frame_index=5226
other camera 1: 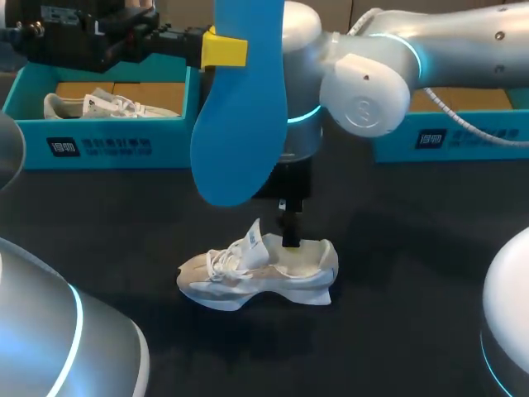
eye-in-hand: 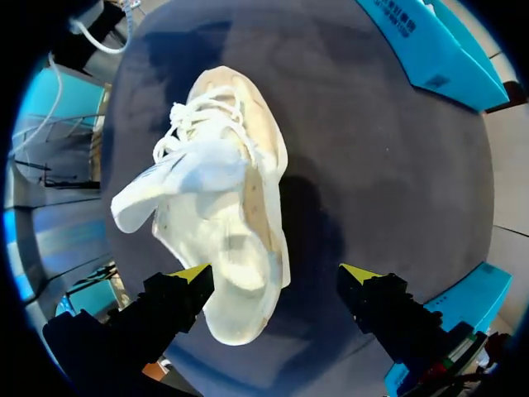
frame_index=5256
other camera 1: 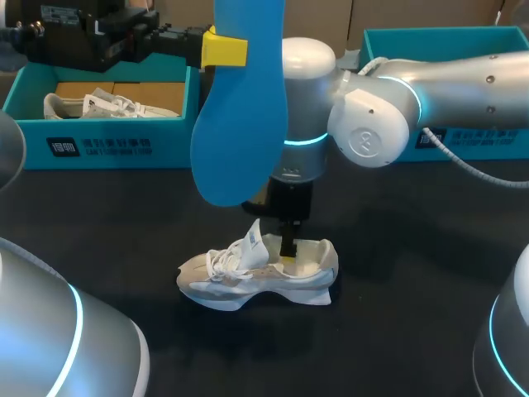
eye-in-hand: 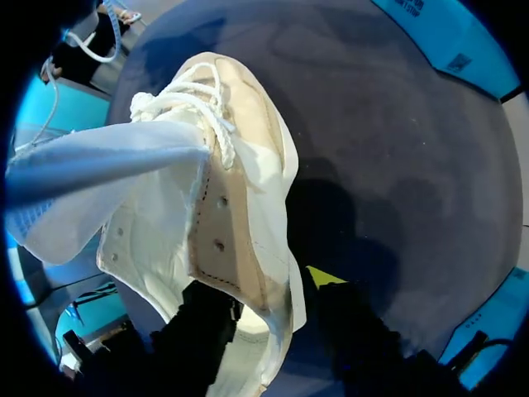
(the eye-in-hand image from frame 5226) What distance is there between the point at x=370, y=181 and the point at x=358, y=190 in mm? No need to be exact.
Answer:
20 millimetres.
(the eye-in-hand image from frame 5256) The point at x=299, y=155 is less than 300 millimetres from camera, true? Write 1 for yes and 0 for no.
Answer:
1
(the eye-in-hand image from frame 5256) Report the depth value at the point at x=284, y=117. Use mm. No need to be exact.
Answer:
152 millimetres.
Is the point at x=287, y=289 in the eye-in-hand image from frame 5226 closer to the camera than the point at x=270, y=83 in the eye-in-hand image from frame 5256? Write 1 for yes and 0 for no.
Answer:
0
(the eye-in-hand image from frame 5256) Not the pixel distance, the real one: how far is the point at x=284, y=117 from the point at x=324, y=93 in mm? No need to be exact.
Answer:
49 millimetres.
